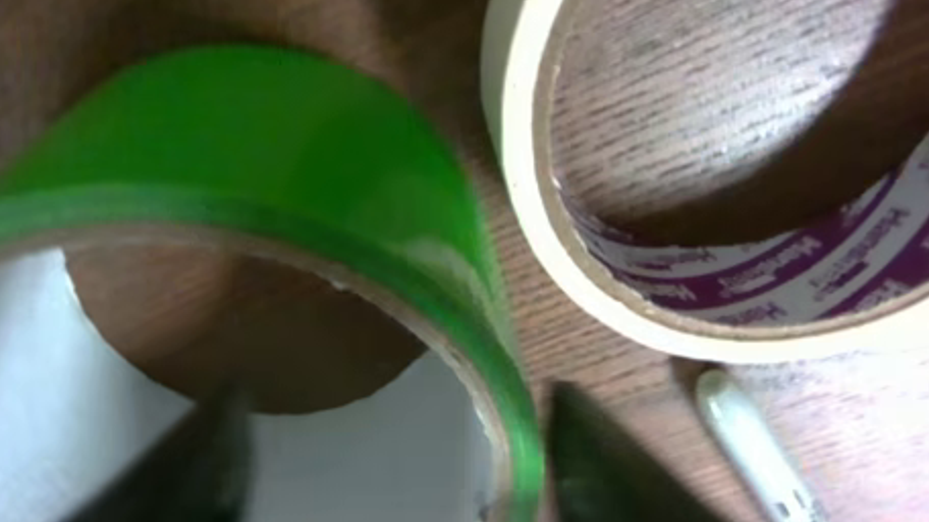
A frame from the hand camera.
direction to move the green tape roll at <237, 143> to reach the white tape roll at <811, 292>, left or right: right
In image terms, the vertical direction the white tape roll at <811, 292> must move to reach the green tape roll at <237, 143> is up.
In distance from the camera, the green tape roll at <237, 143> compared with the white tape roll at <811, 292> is closer.
